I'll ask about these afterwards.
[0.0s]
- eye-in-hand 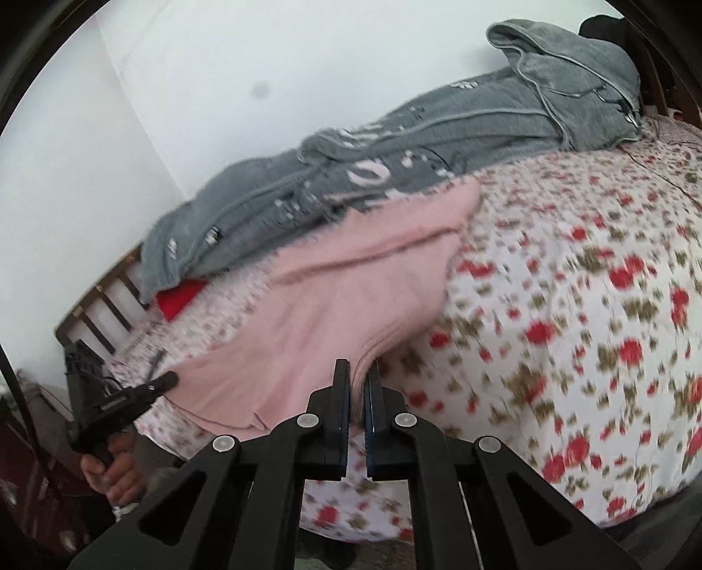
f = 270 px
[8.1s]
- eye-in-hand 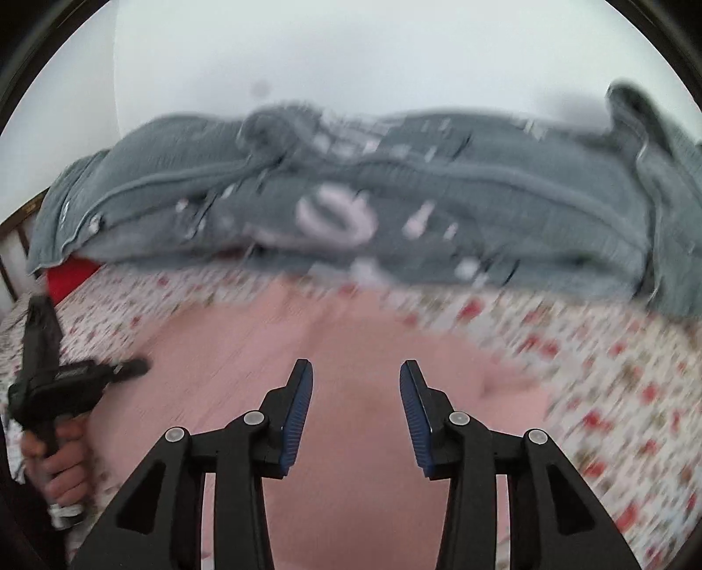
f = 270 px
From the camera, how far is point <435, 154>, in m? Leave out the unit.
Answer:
0.282
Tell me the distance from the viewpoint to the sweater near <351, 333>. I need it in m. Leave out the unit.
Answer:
0.258
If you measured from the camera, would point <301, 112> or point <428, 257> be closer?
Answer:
point <428, 257>
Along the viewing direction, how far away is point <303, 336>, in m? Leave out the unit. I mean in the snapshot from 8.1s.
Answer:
0.258
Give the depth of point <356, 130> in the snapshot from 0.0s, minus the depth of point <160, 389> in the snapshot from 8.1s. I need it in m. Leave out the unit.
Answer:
0.490
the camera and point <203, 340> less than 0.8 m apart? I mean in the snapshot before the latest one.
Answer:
Yes
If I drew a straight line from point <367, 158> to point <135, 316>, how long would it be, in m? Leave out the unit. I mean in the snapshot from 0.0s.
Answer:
1.089
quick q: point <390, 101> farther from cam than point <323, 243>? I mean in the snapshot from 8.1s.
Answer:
Yes
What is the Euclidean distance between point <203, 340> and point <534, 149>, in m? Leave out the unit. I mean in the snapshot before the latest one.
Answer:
0.813
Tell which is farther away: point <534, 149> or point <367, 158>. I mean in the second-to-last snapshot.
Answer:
point <367, 158>
